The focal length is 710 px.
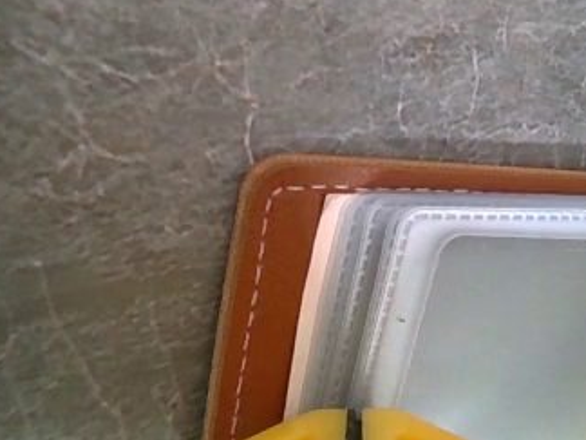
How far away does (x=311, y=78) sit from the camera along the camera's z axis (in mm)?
80

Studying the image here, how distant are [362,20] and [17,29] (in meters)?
0.036

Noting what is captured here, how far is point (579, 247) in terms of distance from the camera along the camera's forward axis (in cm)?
10.0

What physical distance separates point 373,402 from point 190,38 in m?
0.054

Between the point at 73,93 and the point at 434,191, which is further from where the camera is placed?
the point at 434,191

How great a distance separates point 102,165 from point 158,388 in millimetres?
31

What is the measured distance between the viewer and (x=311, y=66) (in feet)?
0.260

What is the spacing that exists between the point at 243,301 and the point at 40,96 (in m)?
0.033

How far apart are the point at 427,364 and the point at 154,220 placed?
4.4cm

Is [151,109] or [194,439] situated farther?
[194,439]

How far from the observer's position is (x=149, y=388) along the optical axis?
0.089 m

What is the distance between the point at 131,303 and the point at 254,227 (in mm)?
16

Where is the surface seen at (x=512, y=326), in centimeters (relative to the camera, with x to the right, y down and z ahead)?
(3.2, 1.5, 10.2)

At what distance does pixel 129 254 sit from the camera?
80mm

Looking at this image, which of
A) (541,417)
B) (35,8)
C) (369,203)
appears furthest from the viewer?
(541,417)

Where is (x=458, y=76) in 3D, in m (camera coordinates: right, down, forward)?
(0.021, -0.018, 0.088)

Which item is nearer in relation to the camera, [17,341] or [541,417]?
[17,341]

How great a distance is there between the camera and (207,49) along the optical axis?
0.242 feet

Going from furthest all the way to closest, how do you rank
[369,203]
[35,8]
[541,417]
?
[541,417], [369,203], [35,8]

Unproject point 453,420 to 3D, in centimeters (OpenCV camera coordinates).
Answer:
(2.4, 3.0, 10.5)

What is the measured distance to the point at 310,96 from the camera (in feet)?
0.265

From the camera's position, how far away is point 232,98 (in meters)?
0.077

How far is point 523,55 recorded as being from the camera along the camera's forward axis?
0.297 ft
